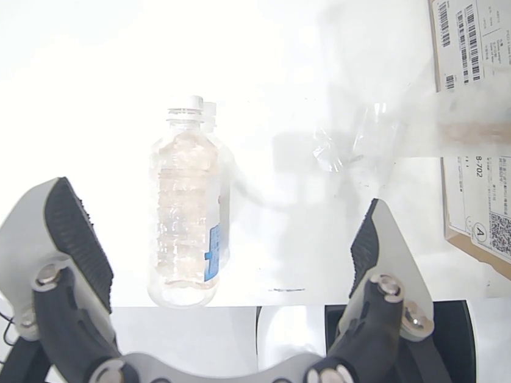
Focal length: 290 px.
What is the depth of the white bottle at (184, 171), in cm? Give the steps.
Actual size ≈ 17.8 cm
Opposite edges: (183, 307), (186, 98)
Size in pixels = √((186 - 183)² + (307 - 98)²) = 209 px
Distance from the camera = focal length × actual size / size in pixels = 290 × 17.8 / 209 = 24.7 cm
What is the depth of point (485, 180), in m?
0.208
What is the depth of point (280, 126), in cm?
27.1
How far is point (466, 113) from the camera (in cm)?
21.8
